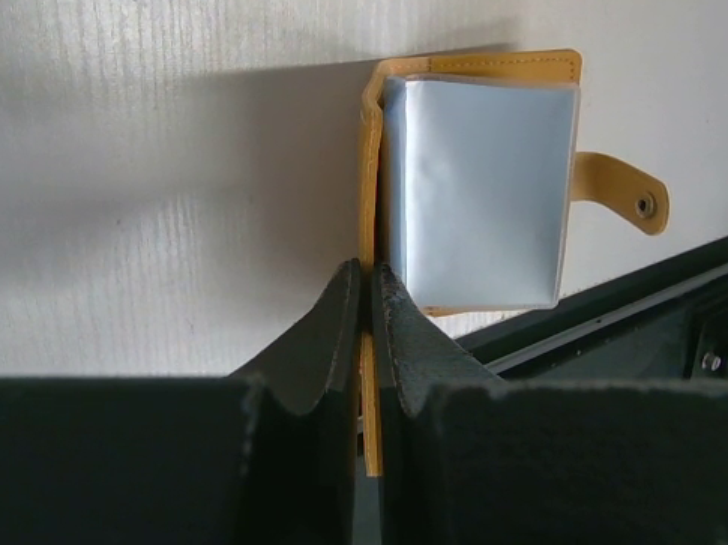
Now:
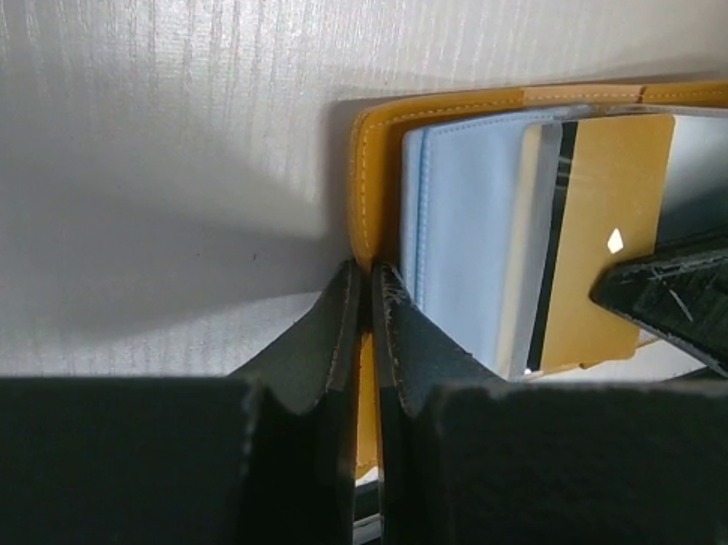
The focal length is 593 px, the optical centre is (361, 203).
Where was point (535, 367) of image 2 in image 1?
hidden
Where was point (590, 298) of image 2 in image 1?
hidden
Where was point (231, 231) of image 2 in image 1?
[92, 203]
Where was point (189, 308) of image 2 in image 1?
[68, 268]
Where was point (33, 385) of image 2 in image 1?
on the gripper
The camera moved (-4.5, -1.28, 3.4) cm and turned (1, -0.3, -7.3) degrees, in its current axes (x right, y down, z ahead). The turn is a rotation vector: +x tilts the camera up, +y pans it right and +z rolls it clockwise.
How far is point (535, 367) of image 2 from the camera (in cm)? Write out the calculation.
Same point in image 1: hidden, so can't triangulate
Depth by eye ≈ 18.8 cm
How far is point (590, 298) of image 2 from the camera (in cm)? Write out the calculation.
Same point in image 1: hidden, so can't triangulate
Depth by eye ≈ 18.4 cm
